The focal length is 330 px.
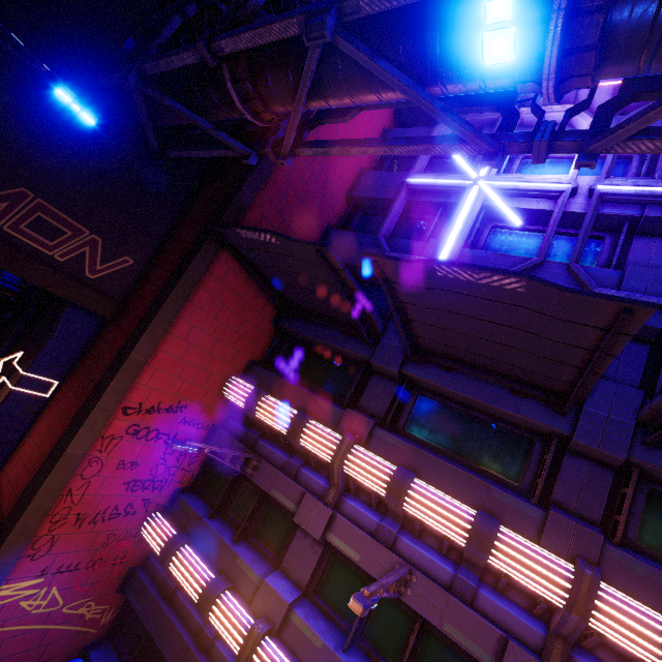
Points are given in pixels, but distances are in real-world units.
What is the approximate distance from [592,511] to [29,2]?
614 inches

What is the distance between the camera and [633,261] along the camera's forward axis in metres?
8.45

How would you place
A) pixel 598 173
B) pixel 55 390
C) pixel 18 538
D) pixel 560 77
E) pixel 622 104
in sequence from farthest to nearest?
pixel 598 173, pixel 55 390, pixel 18 538, pixel 622 104, pixel 560 77

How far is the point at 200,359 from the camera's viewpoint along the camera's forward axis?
9.97 m

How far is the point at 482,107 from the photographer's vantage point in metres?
4.98

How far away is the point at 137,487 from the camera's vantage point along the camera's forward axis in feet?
31.1

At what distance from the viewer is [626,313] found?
4.07 m

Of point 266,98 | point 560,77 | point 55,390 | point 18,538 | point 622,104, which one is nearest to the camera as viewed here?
point 560,77

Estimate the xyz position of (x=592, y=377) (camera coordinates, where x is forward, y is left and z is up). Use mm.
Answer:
(6215, -4904, -864)

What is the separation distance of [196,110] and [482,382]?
914 centimetres

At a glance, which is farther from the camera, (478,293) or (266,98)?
(266,98)

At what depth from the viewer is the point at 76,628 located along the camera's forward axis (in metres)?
9.21

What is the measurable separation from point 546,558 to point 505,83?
774cm

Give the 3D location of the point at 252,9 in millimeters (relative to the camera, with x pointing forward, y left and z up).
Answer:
(5484, 1294, 5322)

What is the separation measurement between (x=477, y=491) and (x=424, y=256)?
6718 mm

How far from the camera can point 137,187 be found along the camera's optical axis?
30.2ft

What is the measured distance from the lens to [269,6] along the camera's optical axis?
712 centimetres

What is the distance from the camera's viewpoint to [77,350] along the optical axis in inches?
362

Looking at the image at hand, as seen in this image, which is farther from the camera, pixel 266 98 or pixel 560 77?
pixel 266 98

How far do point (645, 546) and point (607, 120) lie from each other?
25.4 ft

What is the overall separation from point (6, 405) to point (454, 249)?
12.6 m

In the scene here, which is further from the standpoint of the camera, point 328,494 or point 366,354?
point 366,354

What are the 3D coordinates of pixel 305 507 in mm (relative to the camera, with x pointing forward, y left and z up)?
(8664, 663, -4616)
